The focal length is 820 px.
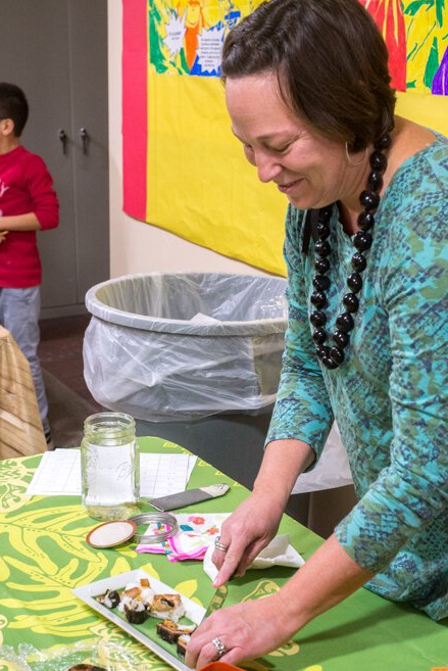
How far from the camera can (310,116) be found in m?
0.84

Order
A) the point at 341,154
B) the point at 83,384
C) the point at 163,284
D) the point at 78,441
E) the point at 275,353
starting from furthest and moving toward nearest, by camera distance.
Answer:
the point at 83,384, the point at 78,441, the point at 163,284, the point at 275,353, the point at 341,154

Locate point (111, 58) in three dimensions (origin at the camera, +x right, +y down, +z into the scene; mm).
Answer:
(-459, -1131, 3365)

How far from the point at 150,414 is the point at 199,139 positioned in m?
1.18

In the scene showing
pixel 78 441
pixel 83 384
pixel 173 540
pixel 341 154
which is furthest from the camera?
pixel 83 384

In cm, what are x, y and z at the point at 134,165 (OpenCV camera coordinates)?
(-36, -67, 326)

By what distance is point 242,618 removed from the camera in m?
0.85

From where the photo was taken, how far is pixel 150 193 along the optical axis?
3160 mm

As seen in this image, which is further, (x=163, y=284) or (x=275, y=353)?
(x=163, y=284)

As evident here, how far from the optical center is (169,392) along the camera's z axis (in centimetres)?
191

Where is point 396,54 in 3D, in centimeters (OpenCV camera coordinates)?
(39, -63, 186)

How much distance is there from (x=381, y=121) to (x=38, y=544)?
27.7 inches

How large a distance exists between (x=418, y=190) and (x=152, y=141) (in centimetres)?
235

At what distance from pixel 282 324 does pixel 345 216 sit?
2.94ft

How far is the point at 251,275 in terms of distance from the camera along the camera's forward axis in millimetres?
2427

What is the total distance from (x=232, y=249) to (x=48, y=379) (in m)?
1.87

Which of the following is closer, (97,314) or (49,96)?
(97,314)

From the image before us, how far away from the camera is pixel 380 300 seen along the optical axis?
0.91 m

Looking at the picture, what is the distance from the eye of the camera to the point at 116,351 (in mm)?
1917

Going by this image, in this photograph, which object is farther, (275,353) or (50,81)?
(50,81)

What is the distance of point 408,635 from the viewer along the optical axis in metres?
0.95

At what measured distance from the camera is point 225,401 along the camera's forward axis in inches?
75.0

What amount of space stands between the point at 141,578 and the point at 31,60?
4241 mm
